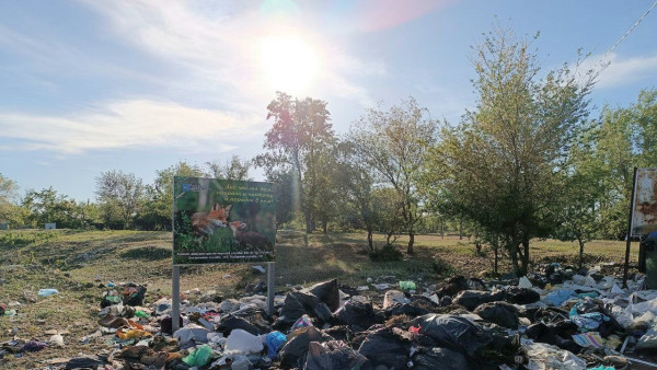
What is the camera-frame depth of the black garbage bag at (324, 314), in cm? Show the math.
Edges: (317, 304), (329, 322)
True size across the line of sight ≈ 29.0 cm
Size in pixels = √((329 - 317)² + (322 - 304)²) = 22 px
Focal length ≈ 430 px
Distance from the camera = focal length · true size / size in pixels = 430 · 29.0 / 22 = 566.8 cm
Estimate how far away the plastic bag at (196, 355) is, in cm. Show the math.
Edges: (188, 365), (211, 347)
True size across the line of sight ≈ 32.9 cm
Size in pixels = √((211 - 188)² + (365 - 347)²) = 29 px
Distance from the camera = focal length · true size / size in pixels = 430 · 32.9 / 29 = 487.8 cm
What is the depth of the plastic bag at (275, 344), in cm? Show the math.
Edges: (275, 330), (275, 357)
True size across the line of sight ≈ 32.1 cm
Size in pixels = 357 - 330 = 27 px
Distance from the camera = focal length · true size / size in pixels = 430 · 32.1 / 27 = 511.2 cm
